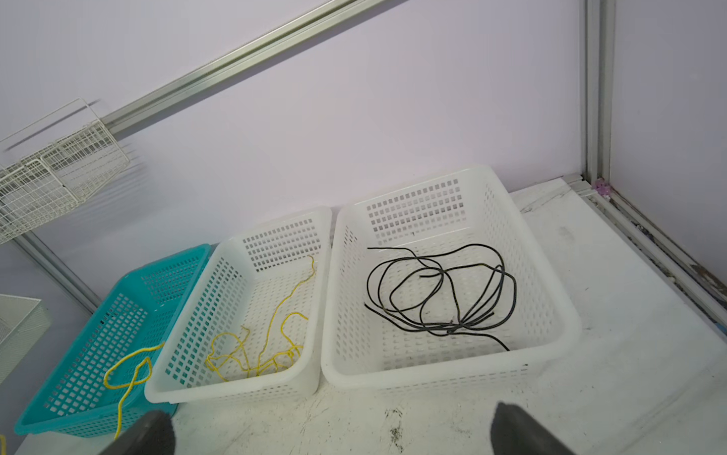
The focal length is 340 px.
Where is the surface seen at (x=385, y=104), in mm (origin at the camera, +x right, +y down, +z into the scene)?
(35, -199, 595)

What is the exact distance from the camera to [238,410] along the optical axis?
500 mm

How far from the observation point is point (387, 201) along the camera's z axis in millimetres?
626

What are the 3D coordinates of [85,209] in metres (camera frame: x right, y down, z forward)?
(-0.621, -0.039, 0.698)

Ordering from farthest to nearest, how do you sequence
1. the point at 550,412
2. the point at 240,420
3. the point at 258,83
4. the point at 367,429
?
the point at 258,83 > the point at 240,420 > the point at 367,429 > the point at 550,412

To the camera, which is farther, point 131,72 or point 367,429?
point 131,72

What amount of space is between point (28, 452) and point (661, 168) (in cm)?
115.3

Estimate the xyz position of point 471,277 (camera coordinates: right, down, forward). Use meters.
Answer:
(0.161, 0.071, 0.539)

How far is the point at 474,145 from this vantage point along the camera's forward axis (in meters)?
0.644

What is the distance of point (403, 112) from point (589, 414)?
0.463 meters

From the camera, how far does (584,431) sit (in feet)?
1.188

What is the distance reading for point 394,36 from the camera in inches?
21.26

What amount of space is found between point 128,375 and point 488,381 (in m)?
0.664

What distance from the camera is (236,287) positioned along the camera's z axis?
68.0cm

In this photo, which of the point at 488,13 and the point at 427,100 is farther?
the point at 427,100

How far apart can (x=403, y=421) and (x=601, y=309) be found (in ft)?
0.900

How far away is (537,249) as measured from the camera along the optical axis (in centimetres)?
41.1

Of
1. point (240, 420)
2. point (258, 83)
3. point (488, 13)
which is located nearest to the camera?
point (240, 420)

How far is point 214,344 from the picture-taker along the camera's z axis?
574mm

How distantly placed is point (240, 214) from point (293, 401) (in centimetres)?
38.4

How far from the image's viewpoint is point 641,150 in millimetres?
551

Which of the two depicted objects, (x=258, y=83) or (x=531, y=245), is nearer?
(x=531, y=245)

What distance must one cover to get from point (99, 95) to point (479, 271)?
712 millimetres
